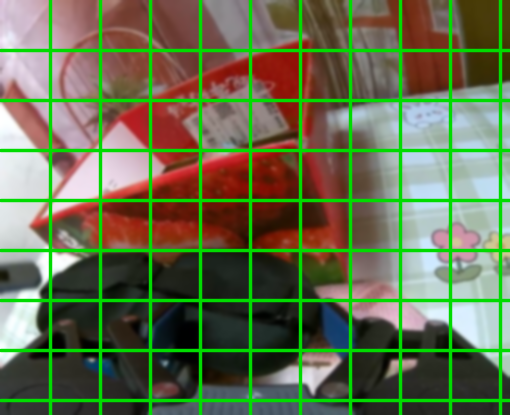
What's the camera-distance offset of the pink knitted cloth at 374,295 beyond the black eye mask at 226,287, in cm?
Around 4.0 cm

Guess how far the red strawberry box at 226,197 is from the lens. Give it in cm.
Around 16.5 cm

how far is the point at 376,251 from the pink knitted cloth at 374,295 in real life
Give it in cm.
Around 5.1 cm

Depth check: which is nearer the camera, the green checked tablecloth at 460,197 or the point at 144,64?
The green checked tablecloth at 460,197

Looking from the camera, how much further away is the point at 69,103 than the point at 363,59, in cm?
Around 25.2 cm

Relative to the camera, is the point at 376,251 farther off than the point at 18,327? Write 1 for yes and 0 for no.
0

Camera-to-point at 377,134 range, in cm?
Around 33.3 cm

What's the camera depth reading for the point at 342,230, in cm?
Around 21.4 cm

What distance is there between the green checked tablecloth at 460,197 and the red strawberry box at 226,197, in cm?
Around 20.8 cm

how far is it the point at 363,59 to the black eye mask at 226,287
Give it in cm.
Around 44.1 cm

